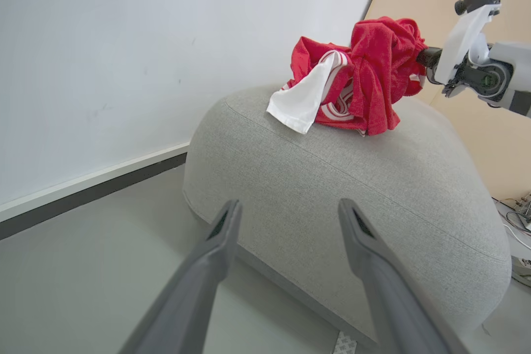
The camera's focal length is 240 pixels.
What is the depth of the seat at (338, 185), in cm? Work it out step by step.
Physical size ≈ 51.4 cm
Opposite edges: (219, 100), (500, 301)
Apparent size = √((500 − 219)² + (301 − 100)²) = 345 px
Depth = focal length × physical size ÷ apparent size = 240 × 51.4 ÷ 345 = 35.8 cm
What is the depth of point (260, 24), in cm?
69.4
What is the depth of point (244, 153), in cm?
37.0
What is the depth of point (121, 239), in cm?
48.7
